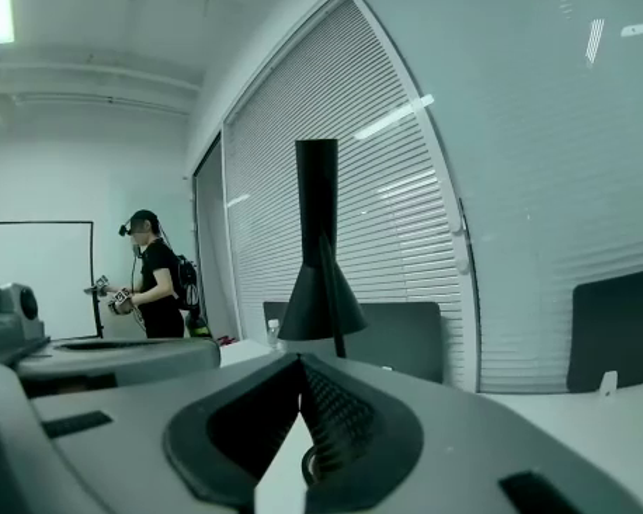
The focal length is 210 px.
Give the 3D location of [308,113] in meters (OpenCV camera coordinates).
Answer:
(-0.049, -0.606, 0.788)

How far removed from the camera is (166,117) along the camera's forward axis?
1.904 meters

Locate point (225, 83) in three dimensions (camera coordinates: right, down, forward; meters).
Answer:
(-0.773, -1.439, 1.351)

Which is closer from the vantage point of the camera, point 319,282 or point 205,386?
point 205,386

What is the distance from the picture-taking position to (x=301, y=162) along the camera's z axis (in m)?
0.206

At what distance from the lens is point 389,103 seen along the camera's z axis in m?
0.559

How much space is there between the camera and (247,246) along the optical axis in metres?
1.156

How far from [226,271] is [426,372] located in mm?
1909

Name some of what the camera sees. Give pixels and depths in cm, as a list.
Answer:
- lamp (319, 287): 26.0 cm

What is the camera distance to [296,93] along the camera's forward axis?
0.824 meters

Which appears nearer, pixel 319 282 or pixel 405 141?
pixel 319 282

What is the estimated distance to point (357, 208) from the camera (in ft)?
2.216

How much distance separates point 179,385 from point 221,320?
2.267 meters

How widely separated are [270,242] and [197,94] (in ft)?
7.704

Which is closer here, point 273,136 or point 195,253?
point 273,136

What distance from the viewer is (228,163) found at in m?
1.302

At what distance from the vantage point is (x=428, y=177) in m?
0.518

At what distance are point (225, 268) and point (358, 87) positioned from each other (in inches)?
73.64
